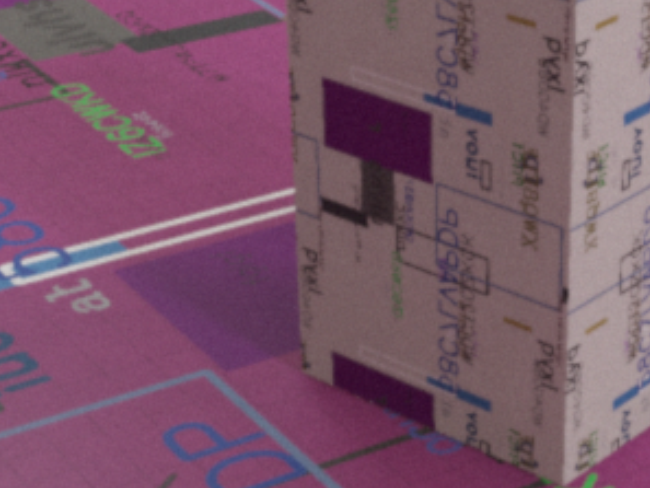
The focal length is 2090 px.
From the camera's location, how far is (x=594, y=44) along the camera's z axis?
1.205ft

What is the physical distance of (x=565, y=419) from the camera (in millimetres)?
397

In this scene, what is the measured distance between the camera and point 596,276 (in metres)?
0.390

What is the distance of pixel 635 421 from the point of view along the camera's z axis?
41.7cm

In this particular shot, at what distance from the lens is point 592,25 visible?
36.5 centimetres

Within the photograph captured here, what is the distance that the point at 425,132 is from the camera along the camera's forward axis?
0.396m

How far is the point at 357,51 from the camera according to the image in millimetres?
401
